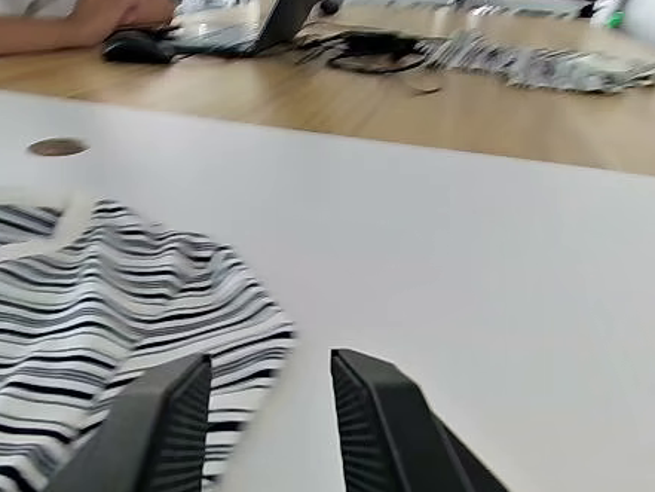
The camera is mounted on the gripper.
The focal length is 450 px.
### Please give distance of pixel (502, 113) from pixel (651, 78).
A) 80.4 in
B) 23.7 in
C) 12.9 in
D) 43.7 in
C) 12.9 in

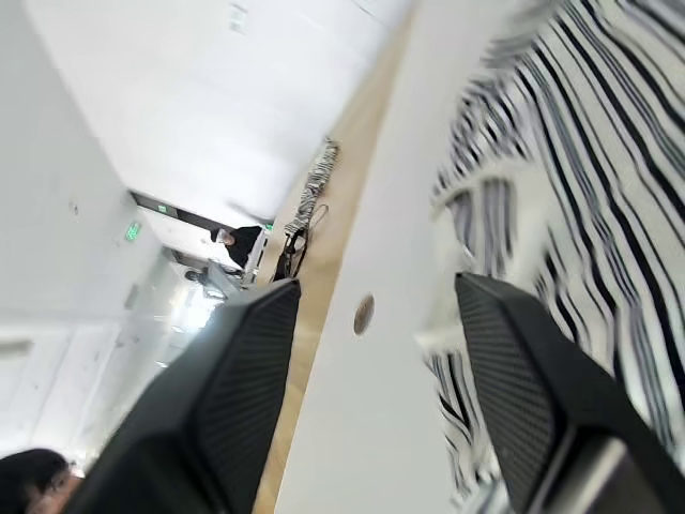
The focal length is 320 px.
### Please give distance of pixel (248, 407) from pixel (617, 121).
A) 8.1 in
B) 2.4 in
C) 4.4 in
A) 8.1 in

